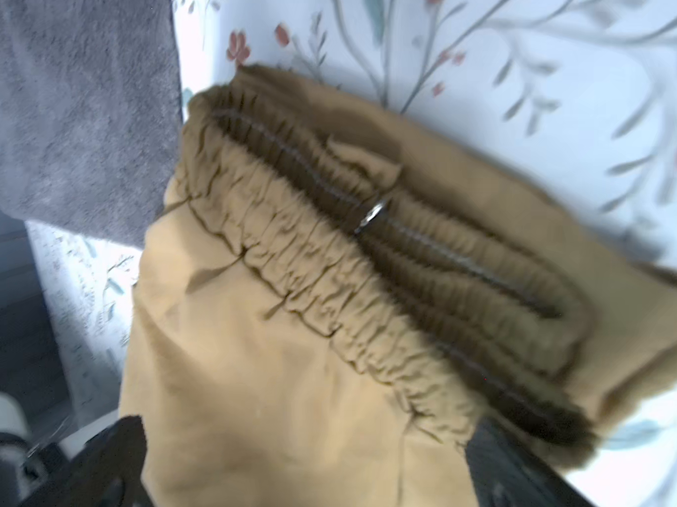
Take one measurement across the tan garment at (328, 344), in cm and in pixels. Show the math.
Physical size ≈ 19.8 cm
Edges: (140, 277), (594, 439)
Size in pixels = sqrt((594 - 140)^2 + (439 - 277)^2) = 482 px
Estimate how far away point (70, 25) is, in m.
0.202
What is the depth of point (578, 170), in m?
0.103
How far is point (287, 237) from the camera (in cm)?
13.4
